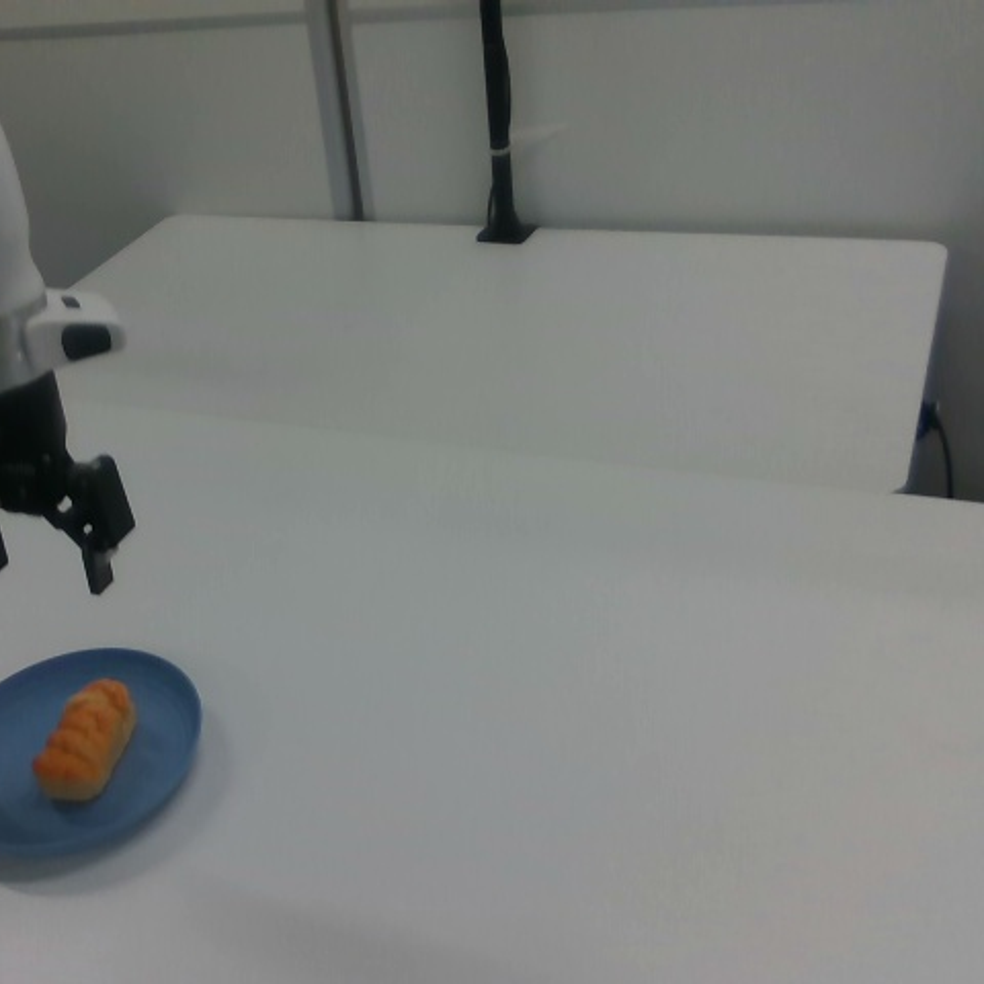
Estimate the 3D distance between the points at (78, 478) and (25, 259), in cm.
14.7
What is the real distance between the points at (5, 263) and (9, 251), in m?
0.008
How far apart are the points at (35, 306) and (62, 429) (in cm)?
9.3
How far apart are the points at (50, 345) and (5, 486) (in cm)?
12.1
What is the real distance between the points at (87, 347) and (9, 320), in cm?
5.7
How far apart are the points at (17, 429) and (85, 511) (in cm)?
8.6
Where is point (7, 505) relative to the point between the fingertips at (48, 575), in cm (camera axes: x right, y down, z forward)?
-2.0, -5.1, -3.7
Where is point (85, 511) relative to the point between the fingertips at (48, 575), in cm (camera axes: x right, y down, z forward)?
3.4, -4.7, -3.9
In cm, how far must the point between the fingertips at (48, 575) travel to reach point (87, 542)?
7.0
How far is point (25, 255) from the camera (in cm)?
77.9
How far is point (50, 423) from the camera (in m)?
0.825
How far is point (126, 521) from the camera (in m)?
0.857
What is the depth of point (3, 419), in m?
0.802
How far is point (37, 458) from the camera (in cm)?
83.3
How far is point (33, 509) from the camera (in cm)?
86.0
